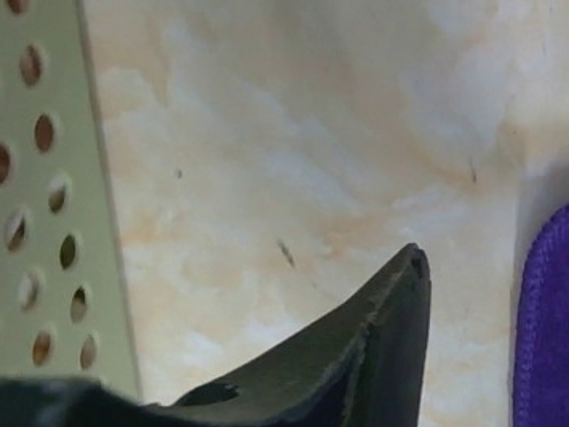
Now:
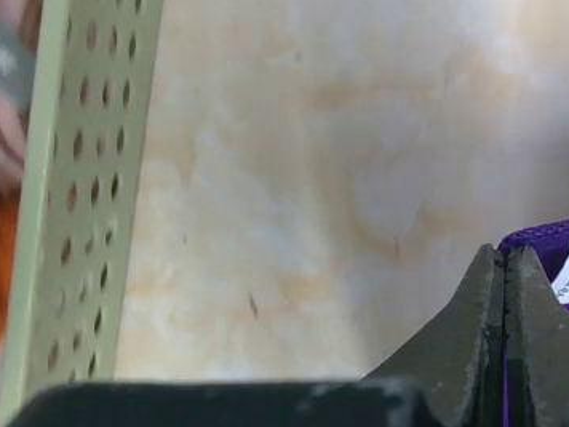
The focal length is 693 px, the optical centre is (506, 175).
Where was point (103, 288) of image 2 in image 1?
[73, 263]
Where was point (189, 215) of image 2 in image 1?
[177, 142]
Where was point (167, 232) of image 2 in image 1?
[154, 166]
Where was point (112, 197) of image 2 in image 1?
[48, 146]
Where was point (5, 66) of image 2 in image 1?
out of view
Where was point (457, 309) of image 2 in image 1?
on the gripper
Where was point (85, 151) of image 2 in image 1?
out of view
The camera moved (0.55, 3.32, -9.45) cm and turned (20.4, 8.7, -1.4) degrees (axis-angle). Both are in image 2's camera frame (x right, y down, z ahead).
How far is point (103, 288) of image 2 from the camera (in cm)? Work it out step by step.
In image 1: (73, 263)
Lens distortion: small
Without the rotation = (73, 263) rotated by (-20.4, -8.7, 1.4) degrees = (-167, 554)
Disparity in x = -167 − 103 = -270 px
Pixels from centre = -167 − 506 = -673 px
Depth = (focal length × move right − pixels from centre × move ahead) / disparity = (693 × 0.55 − (-673) × (-9.45)) / (-270) = (381.15 − 6359.85) / (-270) = -5978.7 / (-270) = 22.1 cm
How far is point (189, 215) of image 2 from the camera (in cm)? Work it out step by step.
In image 1: (177, 142)
Lens distortion: small
Without the rotation = (177, 142) rotated by (-20.4, -8.7, 1.4) degrees = (13, 394)
Disparity in y = 394 − 215 = 179 px
Pixels from centre = 394 − 175 = 219 px
Depth = (focal length × move down − pixels from centre × move ahead) / disparity = (693 × 3.32 − 219 × (-9.45)) / 179 = (2300.76 − (-2069.55)) / 179 = 4370.31 / 179 = 24.4 cm
